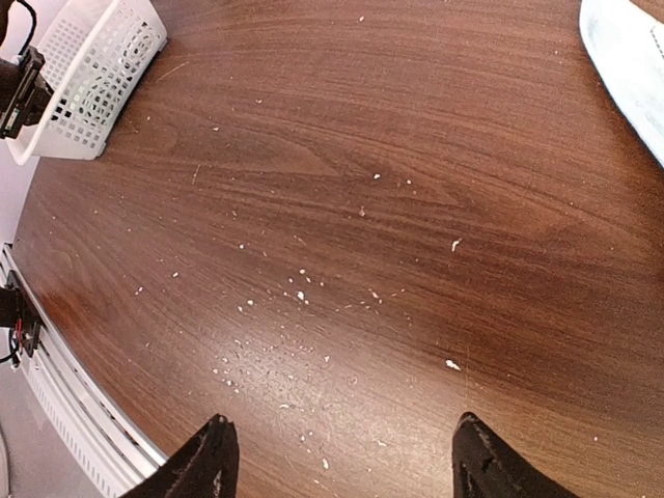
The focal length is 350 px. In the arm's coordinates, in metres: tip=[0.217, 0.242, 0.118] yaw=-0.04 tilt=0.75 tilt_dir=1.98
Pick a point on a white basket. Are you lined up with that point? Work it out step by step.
White basket: at (100, 44)
Going straight down, the gripper lands at: (413, 383)
Error right in the image ≈ -0.273 m
Error up in the image ≈ 0.311 m
Image right, in the arm's axes = (cos(yaw), sin(yaw)) = (cos(-0.04), sin(-0.04)) = (0.999, -0.040)
Image up, in the arm's axes = (-sin(yaw), cos(yaw)) = (0.040, 0.999)
Move = error right * image right + error up * image up = -0.273 * (0.999, -0.040) + 0.311 * (0.040, 0.999) = (-0.260, 0.322) m
Target = tip + move = (0.217, 0.242) + (-0.260, 0.322) = (-0.043, 0.564) m
Distance to move = sqrt((-0.260)^2 + 0.322^2) = 0.414 m
Lined up (within 0.02 m)? 0.414 >= 0.02, so no
